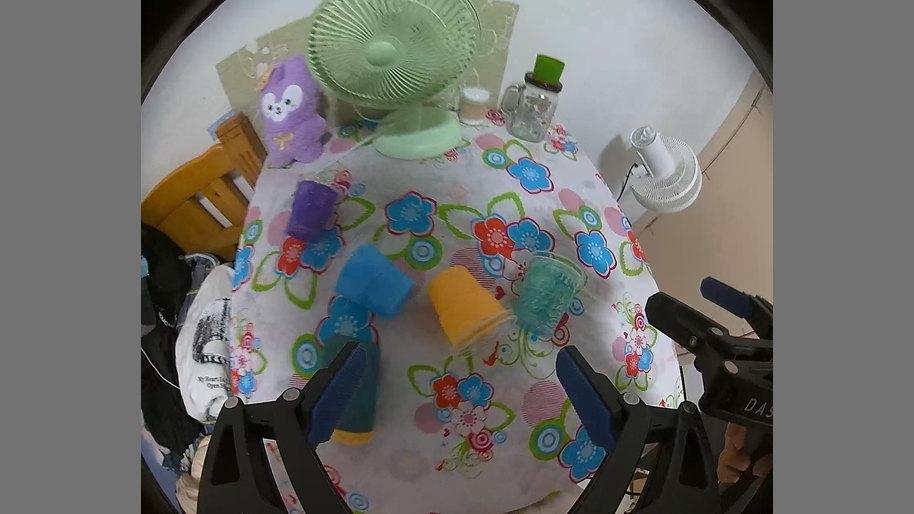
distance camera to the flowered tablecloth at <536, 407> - 25.1cm
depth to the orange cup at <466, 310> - 22.6cm
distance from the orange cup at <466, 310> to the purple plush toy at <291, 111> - 43.8cm
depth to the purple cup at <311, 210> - 27.1cm
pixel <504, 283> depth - 30.8cm
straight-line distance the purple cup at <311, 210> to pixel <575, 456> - 47.7cm
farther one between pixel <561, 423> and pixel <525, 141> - pixel <525, 141>
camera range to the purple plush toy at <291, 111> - 27.1cm
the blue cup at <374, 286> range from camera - 23.6cm
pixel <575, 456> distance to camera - 22.4cm
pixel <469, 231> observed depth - 33.4cm
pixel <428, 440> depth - 22.8cm
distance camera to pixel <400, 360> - 26.2cm
